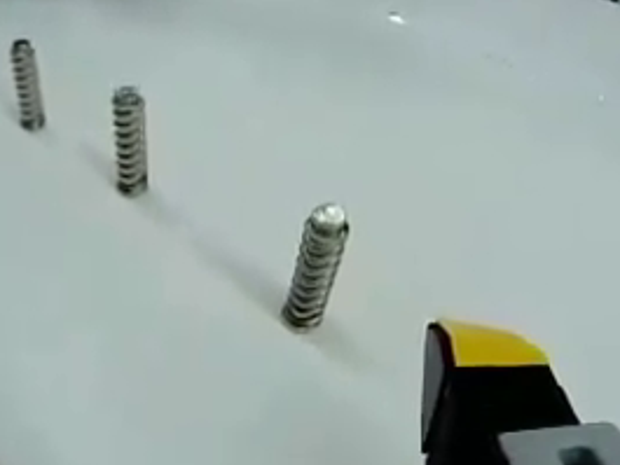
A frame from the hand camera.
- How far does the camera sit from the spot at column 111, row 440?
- 151 mm
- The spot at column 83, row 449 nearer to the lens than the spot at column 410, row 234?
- yes
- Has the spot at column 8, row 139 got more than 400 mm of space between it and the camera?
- no
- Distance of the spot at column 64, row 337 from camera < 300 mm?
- yes
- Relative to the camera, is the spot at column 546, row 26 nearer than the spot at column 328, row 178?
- no
